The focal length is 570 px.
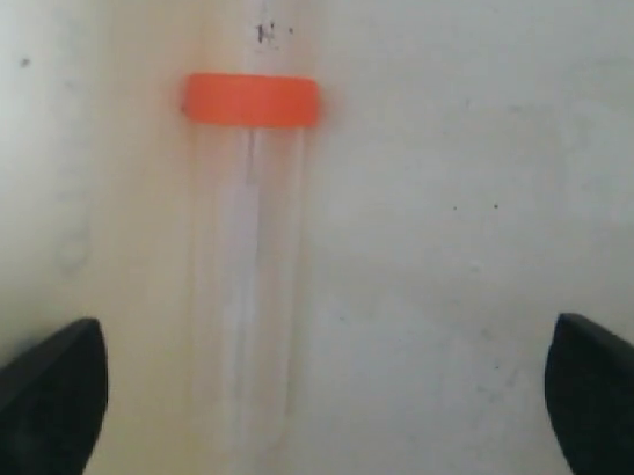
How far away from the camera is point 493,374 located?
15.3 centimetres

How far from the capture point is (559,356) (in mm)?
104

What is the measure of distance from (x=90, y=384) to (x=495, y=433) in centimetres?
10.6

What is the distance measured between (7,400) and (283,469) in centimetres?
11.3

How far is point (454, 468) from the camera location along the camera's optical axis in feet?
0.530

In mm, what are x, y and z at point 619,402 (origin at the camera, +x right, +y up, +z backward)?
(45, -25, -87)

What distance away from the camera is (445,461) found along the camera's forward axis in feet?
0.532

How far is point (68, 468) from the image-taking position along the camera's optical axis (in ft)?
0.298

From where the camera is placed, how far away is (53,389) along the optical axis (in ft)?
0.295

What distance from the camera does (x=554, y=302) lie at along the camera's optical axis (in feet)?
0.474

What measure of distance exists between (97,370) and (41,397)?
16 mm

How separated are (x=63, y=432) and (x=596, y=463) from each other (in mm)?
80

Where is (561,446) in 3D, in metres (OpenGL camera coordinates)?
(0.042, -0.036, -0.100)

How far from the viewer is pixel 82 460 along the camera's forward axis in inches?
3.79

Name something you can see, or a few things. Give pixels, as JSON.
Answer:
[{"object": "orange cap", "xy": [252, 102]}]
